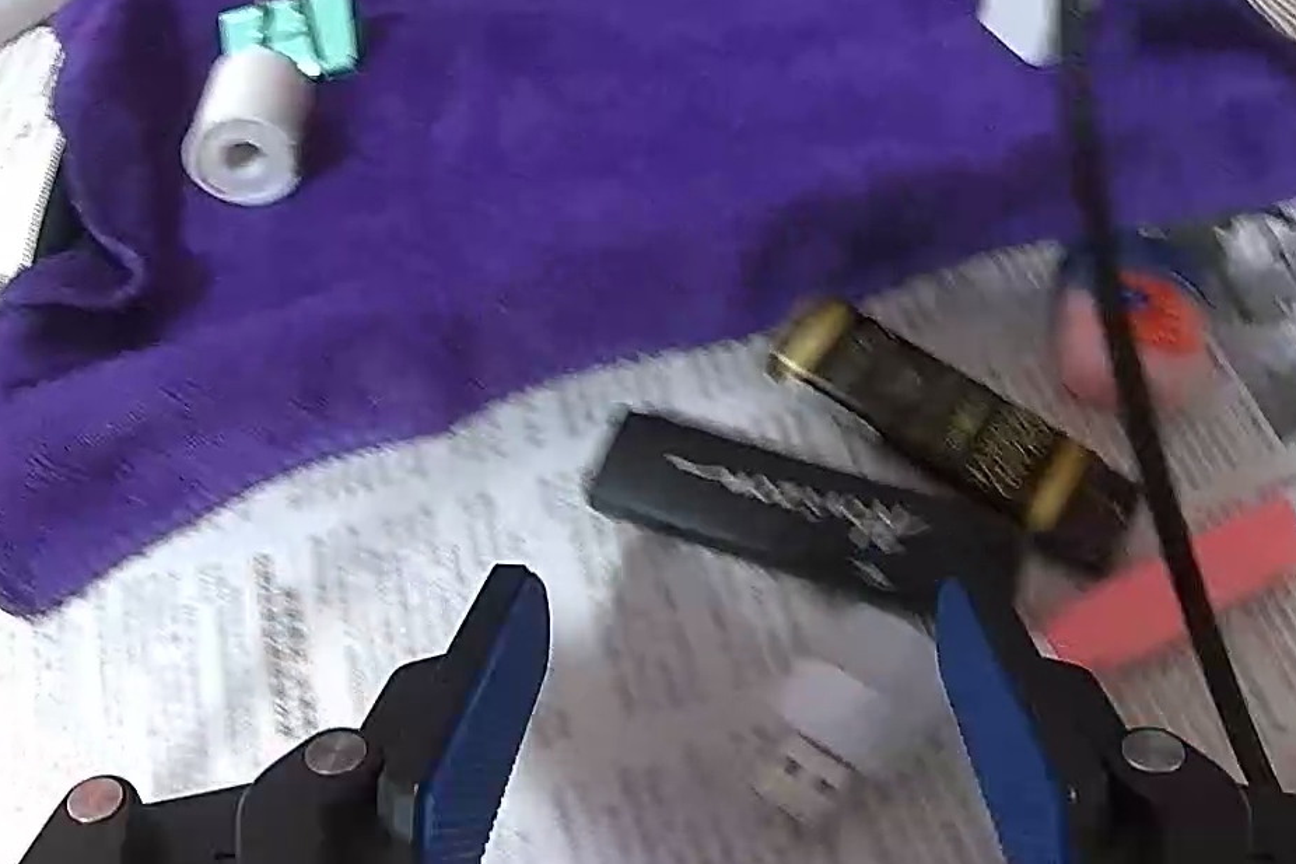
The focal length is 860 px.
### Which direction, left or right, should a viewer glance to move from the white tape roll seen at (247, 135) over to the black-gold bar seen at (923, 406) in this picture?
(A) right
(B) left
(A) right

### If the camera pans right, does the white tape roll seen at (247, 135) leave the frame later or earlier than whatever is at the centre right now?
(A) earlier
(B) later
(A) earlier

